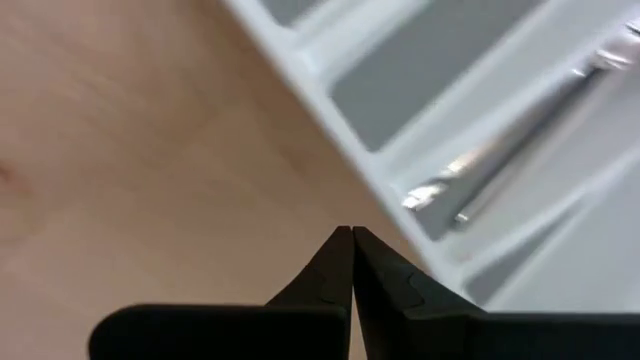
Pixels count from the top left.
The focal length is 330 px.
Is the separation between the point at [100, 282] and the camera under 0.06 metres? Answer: No
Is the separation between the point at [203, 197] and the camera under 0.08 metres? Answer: No
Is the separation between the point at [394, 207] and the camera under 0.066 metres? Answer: No
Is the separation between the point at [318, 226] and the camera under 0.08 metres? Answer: No
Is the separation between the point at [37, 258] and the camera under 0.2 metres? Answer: Yes
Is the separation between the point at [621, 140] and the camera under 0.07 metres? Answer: No
